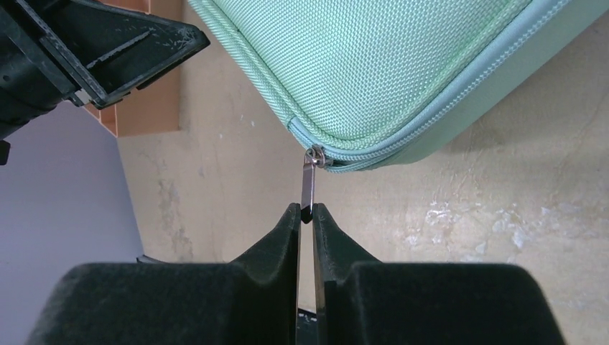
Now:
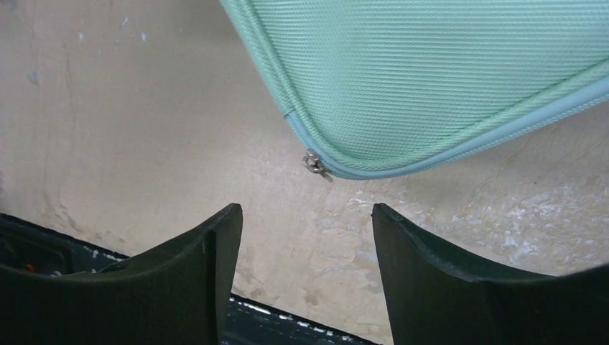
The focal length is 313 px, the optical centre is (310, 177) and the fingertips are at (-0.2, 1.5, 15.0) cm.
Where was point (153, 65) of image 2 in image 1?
[261, 141]
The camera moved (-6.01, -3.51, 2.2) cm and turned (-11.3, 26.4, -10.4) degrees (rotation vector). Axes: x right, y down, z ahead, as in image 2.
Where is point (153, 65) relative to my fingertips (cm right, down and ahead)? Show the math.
Same point in image 1: (261, 141)
Lens distortion: small
Corrected for the turn = (261, 141) rotated by (11.3, -26.4, 10.4) degrees = (98, 34)
Shift in x = 98 − 153 = -55 px
Pixels from centre = 98 − 310 = -212 px
Depth = (focal length × move right − pixels from centre × move ahead) ÷ shift = (313 × (-6.01) − (-212) × 2.2) ÷ (-55) = (-1881.13 − (-466.4)) ÷ (-55) = -1414.73 ÷ (-55) = 25.7 cm
Right of the camera ≈ -13.1 cm
Down from the camera ≈ -9.3 cm
From the fingertips = (right, down, depth) − fingertips = (-13.1, -9.3, 25.7) − (-0.2, 1.5, 15.0) = (-12.9, -10.8, 10.7) cm
Between the fingers? no
